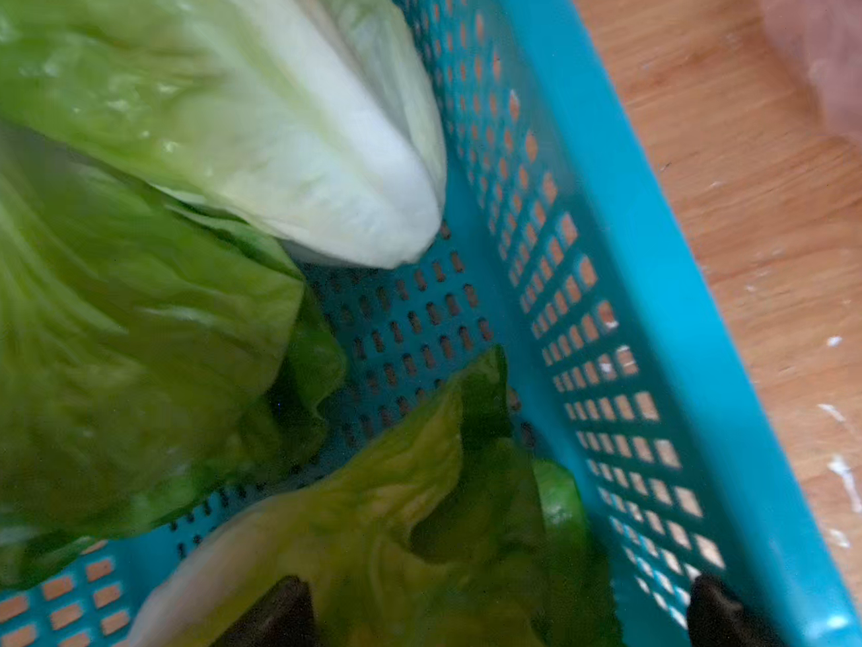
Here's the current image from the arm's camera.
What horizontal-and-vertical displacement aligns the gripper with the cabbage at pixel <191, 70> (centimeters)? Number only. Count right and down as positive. (-6.8, -9.5)
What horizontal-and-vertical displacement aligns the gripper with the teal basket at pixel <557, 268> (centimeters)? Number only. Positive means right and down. (1.7, -5.0)
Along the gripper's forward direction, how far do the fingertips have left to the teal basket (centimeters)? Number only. 5.9
